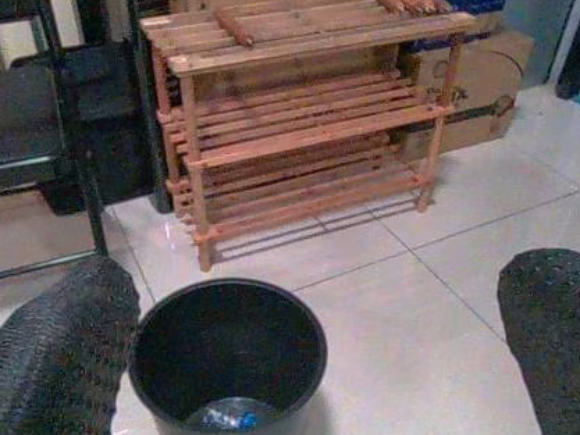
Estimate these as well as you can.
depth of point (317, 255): 1.246 meters
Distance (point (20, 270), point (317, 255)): 0.607 meters
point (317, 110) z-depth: 1.186 meters
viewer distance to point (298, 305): 0.778 meters
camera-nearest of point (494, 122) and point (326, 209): point (326, 209)
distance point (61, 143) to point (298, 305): 0.436 meters
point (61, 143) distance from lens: 0.856 meters
